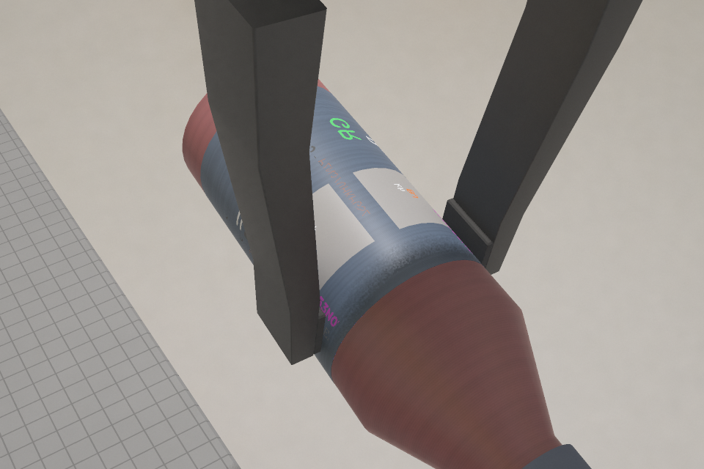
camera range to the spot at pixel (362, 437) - 159 cm
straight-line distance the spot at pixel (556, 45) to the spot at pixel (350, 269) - 8 cm
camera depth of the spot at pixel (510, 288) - 188 cm
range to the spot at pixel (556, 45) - 23 cm
